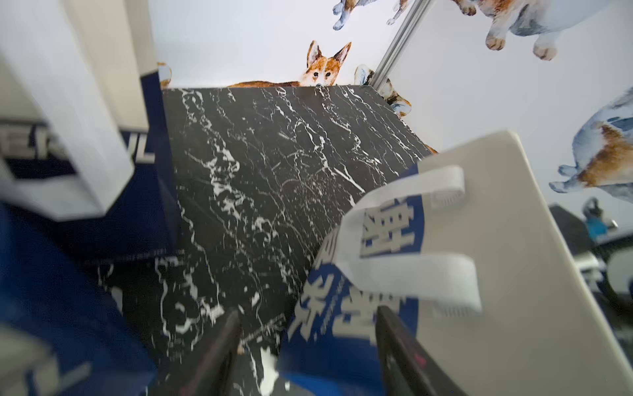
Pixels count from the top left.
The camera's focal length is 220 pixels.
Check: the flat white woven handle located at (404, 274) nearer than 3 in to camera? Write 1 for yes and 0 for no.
0
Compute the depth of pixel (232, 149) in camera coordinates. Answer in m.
0.395 m
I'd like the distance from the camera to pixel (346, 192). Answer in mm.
442 mm
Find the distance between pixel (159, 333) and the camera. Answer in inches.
9.0 in
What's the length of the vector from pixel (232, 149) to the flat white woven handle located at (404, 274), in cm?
34.0 cm
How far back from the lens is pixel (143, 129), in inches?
5.7 in
